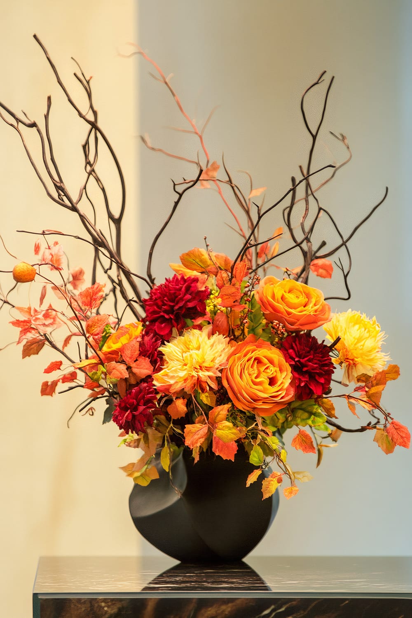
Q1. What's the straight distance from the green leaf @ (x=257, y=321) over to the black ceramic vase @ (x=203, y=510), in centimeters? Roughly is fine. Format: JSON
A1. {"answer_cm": 28}

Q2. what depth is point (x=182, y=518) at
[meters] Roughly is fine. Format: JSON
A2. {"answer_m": 1.40}

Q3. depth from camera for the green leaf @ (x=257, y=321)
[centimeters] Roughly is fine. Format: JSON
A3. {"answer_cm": 139}

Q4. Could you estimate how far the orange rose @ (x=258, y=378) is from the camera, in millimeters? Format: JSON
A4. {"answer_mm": 1302}

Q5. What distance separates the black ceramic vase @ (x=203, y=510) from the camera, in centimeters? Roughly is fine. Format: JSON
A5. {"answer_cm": 139}

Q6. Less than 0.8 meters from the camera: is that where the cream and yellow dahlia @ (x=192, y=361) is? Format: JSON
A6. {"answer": false}

